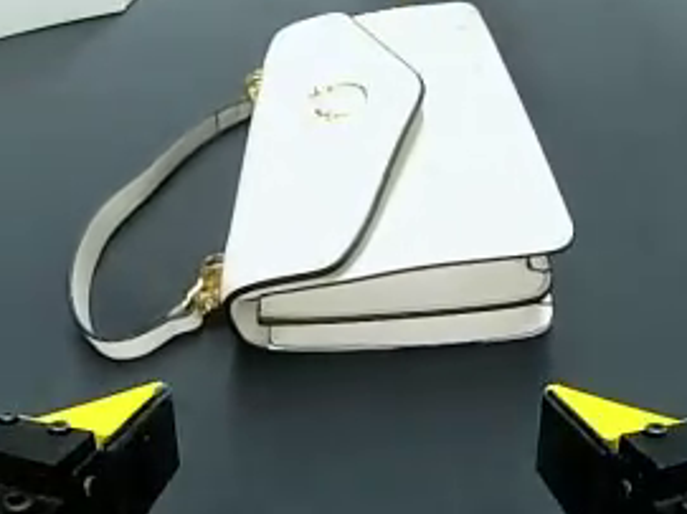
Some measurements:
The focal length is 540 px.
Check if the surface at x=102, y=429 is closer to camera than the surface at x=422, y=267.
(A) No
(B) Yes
B
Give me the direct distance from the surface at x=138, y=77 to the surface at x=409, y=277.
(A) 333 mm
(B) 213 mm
A
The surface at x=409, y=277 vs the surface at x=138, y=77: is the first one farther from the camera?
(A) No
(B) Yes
A
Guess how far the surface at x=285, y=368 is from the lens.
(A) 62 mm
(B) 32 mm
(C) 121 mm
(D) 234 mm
D
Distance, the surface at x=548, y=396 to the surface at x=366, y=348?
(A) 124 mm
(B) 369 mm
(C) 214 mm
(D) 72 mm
A
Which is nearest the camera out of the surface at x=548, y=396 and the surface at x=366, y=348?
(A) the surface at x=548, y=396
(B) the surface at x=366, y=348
A
